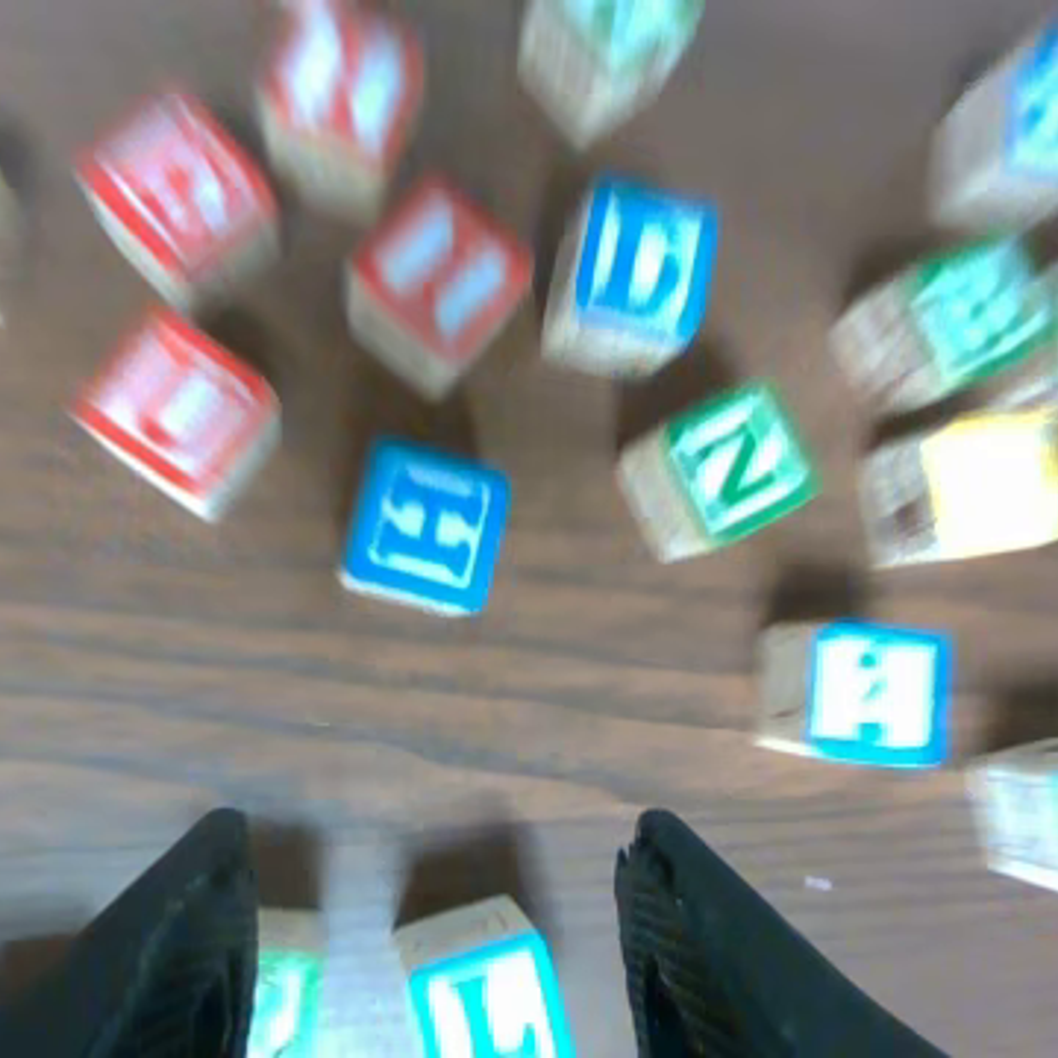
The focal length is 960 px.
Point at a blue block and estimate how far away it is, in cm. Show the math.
Pixel: (877, 665)
Opposite edges: (875, 766), (882, 628)
Size in the image = √((882 - 875)² + (766 - 628)²) = 138 px
Actual size ≈ 3.1 cm
Depth = focal length × actual size / size in the image = 960 × 3.1 / 138 = 21.6 cm
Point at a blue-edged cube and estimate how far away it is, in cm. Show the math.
Pixel: (433, 498)
Opposite edges: (409, 602), (446, 454)
Size in the image = √((446 - 409)² + (602 - 454)²) = 153 px
Actual size ≈ 3.3 cm
Depth = focal length × actual size / size in the image = 960 × 3.3 / 153 = 20.7 cm
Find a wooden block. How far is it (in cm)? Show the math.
Pixel: (471, 953)
Opposite edges: (409, 1004), (552, 972)
Size in the image = √((552 - 409)² + (1004 - 972)²) = 147 px
Actual size ≈ 3.0 cm
Depth = focal length × actual size / size in the image = 960 × 3.0 / 147 = 19.6 cm
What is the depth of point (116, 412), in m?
0.198
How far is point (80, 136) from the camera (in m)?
0.234
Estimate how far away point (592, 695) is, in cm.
23.6
